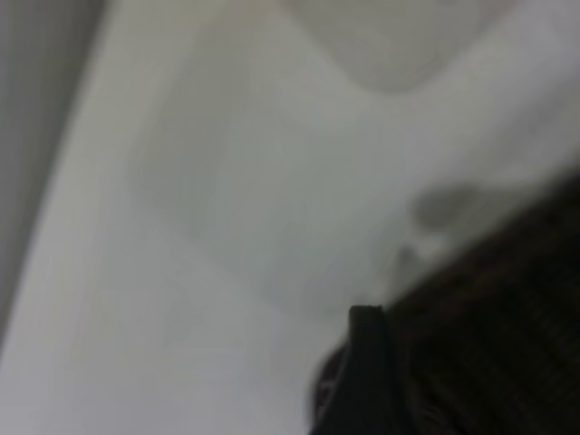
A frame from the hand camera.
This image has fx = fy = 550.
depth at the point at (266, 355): 34.8 cm
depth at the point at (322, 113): 33.3 cm
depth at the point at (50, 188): 39.4 cm
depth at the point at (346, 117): 32.8 cm
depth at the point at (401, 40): 31.4 cm
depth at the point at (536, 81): 28.6 cm
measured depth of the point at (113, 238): 37.9 cm
